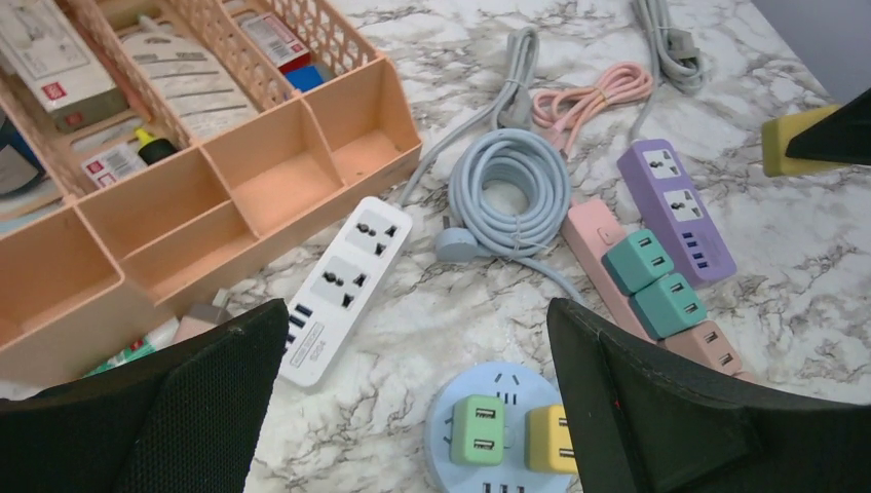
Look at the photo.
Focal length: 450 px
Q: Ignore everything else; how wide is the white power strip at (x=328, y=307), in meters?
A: Best guess: 0.050 meters.
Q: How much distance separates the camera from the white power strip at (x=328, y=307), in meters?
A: The white power strip at (x=328, y=307) sits about 0.328 meters away.
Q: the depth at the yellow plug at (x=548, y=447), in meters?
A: Its depth is about 0.274 meters.
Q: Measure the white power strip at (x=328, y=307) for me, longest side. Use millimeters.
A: Looks like 155 millimeters.
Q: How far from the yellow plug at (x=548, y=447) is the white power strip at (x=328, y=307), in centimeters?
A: It comes to 17.8 centimeters.
